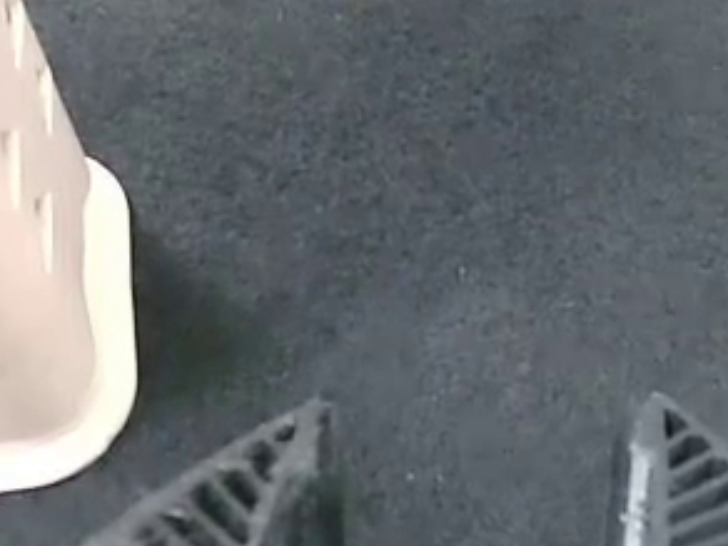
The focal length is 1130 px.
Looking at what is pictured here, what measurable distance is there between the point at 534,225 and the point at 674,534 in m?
0.103

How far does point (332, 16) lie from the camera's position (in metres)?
0.235

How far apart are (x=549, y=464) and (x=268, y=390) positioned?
49 mm

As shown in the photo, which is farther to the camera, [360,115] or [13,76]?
[360,115]

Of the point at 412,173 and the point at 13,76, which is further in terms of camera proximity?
the point at 412,173

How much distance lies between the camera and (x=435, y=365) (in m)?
0.194

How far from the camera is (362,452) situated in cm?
18.8

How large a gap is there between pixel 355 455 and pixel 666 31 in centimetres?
10.8

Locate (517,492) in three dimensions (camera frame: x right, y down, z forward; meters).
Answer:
(0.025, 0.035, 0.183)

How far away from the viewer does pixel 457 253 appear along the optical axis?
0.672 ft

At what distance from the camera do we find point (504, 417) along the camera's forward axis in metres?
0.189

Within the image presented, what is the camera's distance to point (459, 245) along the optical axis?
0.675 feet

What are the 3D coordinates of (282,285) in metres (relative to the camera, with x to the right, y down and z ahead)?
(-0.015, 0.002, 0.204)

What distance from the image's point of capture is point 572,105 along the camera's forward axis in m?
0.219

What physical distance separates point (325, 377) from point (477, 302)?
0.098ft

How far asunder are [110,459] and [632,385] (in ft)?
0.288

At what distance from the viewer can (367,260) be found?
0.675 ft

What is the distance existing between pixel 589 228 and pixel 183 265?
2.94 inches

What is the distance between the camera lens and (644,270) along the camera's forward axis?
20.0 centimetres

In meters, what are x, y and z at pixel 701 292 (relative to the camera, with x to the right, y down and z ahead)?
(0.059, 0.004, 0.197)

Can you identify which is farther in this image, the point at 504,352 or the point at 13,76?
the point at 504,352
